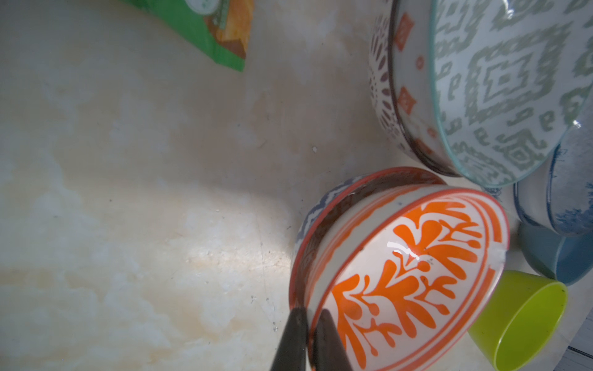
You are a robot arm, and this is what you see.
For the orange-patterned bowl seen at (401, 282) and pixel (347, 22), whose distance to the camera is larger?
The orange-patterned bowl seen at (401, 282).

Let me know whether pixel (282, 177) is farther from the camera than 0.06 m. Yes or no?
Yes.

